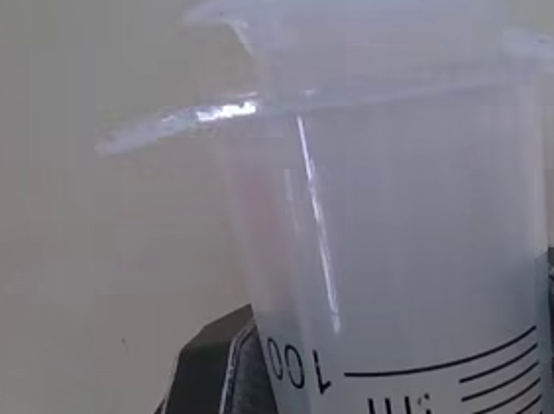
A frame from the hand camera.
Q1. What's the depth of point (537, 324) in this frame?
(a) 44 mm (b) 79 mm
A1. (b)

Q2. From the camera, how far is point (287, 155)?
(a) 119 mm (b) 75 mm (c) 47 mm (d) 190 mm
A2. (b)

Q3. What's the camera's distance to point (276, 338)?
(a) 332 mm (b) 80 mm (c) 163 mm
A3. (b)

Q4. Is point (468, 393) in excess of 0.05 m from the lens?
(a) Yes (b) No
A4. (a)

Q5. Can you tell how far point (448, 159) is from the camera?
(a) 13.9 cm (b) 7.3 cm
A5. (b)

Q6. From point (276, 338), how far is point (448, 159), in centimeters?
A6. 2.5 cm.

